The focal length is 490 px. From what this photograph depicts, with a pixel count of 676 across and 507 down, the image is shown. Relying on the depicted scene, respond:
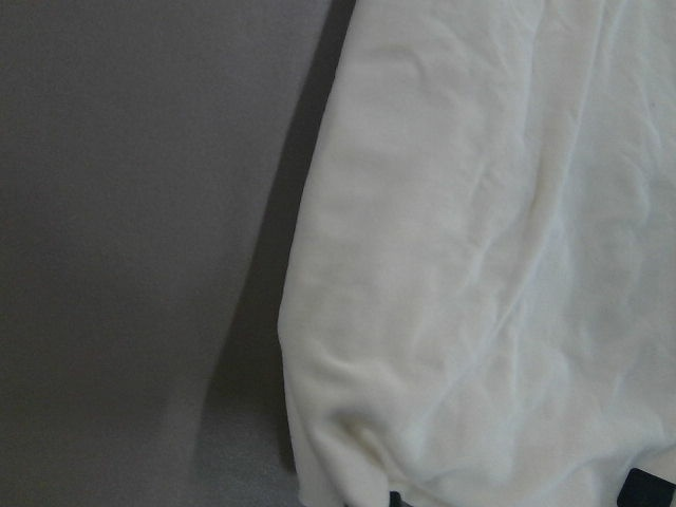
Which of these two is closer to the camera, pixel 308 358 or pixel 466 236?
pixel 308 358

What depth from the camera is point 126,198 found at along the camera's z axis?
0.138 m

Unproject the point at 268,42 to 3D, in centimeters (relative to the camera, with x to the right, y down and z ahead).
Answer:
(-2.2, -6.8, 15.5)

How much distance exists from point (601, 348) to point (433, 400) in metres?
0.119

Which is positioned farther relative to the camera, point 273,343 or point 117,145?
point 273,343

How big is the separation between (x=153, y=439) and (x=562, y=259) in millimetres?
173

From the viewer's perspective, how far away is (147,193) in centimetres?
14.0

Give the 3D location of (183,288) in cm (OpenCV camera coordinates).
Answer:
(-4.6, 1.0, 14.6)

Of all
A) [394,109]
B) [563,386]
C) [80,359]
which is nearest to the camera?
[80,359]

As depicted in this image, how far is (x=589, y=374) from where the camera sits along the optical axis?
222 mm

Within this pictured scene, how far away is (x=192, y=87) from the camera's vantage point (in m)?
0.145

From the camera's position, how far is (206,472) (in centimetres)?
15.1

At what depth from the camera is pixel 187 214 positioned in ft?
0.478

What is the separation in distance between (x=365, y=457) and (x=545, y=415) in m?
0.099

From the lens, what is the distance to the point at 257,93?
154 mm

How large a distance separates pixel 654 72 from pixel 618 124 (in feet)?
0.136

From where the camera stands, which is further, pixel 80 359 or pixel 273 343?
pixel 273 343

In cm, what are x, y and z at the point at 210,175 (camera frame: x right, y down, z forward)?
(-3.9, -2.4, 14.8)

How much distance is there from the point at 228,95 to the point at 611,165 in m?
0.179

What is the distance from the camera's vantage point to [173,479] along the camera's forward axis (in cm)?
14.6

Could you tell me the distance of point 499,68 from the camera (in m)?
0.172

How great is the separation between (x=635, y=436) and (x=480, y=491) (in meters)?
0.104

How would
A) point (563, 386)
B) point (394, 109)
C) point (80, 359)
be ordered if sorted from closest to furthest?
1. point (80, 359)
2. point (394, 109)
3. point (563, 386)
